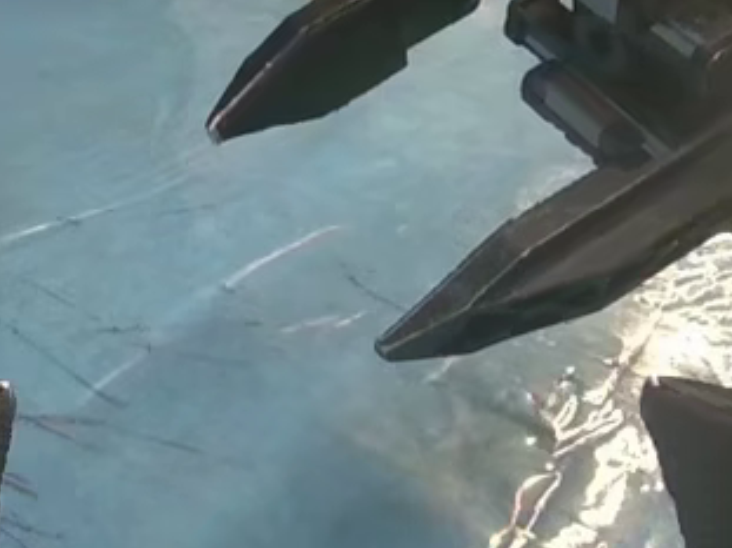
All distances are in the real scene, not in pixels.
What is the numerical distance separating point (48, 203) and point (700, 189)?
0.202 metres

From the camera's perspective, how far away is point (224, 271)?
0.912ft

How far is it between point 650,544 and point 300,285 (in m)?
0.122

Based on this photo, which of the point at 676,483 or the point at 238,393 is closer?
the point at 676,483

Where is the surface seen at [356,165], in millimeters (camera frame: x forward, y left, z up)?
(363, 5, 41)

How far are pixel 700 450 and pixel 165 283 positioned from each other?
194 mm

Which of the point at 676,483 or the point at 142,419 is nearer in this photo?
the point at 676,483

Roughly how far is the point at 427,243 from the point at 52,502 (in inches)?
6.55

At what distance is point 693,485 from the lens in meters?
0.099

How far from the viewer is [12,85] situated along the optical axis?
0.392 metres

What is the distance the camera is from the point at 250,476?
0.202 metres

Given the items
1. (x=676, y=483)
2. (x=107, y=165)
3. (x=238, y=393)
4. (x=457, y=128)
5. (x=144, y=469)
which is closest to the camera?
(x=676, y=483)

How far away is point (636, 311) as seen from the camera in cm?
29.5

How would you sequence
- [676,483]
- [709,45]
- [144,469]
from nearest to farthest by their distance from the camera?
1. [676,483]
2. [709,45]
3. [144,469]

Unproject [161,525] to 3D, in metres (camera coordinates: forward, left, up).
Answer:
(0.185, 0.042, -0.052)

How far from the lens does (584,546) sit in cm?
20.1

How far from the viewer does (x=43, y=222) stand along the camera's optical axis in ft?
0.940

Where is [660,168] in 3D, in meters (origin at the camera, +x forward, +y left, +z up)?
(0.182, -0.054, 0.019)

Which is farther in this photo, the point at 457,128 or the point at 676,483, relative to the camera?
the point at 457,128

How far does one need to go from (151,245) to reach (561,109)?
0.136 metres

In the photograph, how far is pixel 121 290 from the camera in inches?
10.22

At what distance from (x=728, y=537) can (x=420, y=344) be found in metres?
0.085

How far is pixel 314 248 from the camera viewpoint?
0.300m
